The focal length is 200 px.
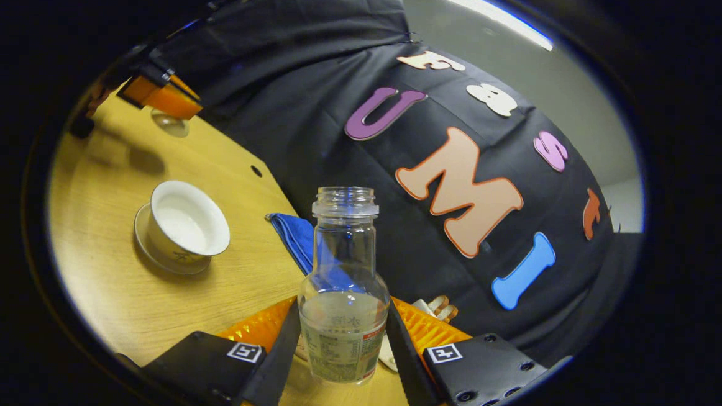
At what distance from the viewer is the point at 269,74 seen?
0.764 meters

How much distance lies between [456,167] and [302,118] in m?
0.700

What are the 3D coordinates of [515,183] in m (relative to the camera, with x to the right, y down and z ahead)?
(0.532, -0.085, 0.534)

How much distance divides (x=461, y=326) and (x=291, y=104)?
4.163 feet

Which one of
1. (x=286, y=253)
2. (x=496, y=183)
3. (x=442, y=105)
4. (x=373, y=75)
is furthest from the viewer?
(x=373, y=75)

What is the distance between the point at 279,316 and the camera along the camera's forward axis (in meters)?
0.102

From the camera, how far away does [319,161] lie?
29.19 inches

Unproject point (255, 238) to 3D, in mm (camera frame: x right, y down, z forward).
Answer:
(-202, 76, 340)

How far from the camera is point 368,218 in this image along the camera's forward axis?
113 mm

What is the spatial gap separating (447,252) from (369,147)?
477 millimetres

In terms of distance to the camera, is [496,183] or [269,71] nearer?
[496,183]

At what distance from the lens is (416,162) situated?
2.058 ft

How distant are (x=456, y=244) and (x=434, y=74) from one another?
0.949 m

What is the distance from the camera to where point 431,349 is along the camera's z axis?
6.5 centimetres

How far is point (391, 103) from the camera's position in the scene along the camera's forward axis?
75.3cm

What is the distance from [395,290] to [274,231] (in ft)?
1.298

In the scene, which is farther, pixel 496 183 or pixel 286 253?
pixel 496 183

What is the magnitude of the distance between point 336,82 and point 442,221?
91.4 cm

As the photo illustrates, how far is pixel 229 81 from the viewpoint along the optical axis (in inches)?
24.10

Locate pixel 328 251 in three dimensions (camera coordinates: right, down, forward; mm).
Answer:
(-19, 32, 112)

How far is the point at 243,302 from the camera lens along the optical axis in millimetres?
183

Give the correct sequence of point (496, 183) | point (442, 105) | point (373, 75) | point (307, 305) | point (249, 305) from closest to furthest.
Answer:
point (307, 305) → point (249, 305) → point (496, 183) → point (442, 105) → point (373, 75)

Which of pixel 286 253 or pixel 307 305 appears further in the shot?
pixel 286 253
